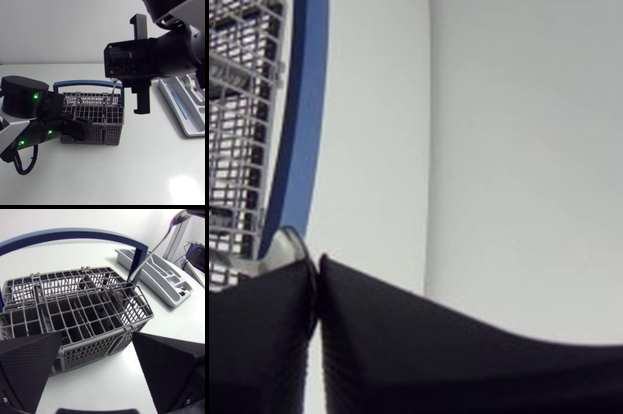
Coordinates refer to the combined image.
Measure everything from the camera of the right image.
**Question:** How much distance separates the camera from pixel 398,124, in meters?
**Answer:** 0.693 meters

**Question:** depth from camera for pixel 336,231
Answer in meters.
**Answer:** 0.568 meters

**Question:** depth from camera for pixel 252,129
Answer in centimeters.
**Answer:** 30.7 centimeters

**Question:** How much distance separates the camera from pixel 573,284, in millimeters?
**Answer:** 667 millimeters

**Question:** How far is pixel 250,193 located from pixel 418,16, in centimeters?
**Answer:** 54.6 centimeters

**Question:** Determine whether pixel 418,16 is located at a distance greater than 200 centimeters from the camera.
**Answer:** No

